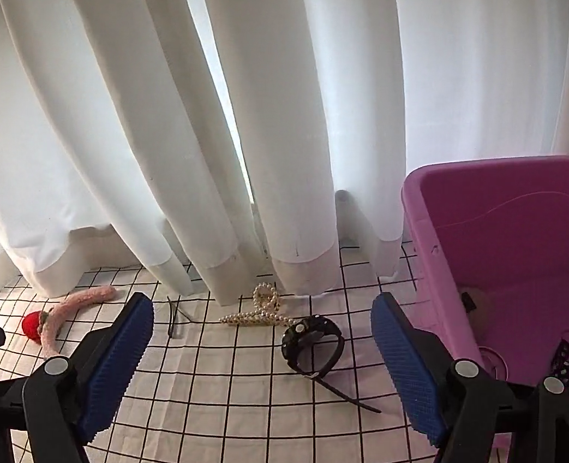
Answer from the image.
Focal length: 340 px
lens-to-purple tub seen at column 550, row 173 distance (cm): 28
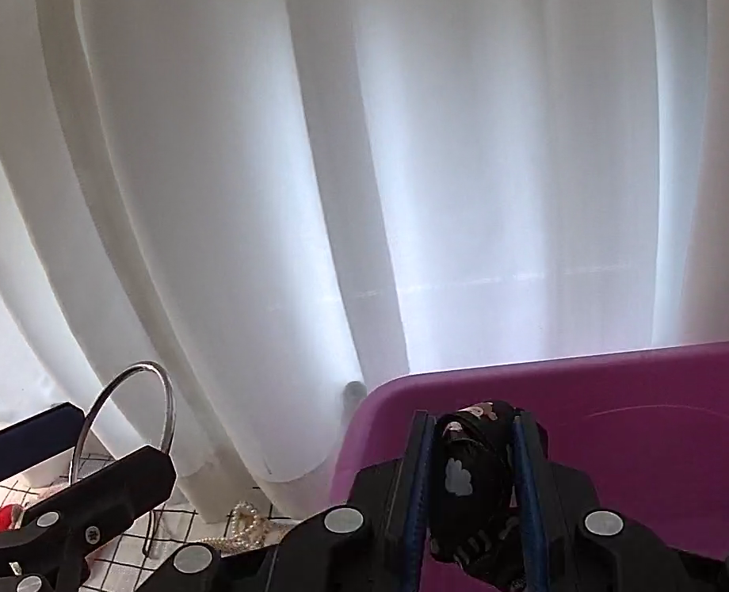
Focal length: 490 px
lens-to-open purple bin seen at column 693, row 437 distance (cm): 29
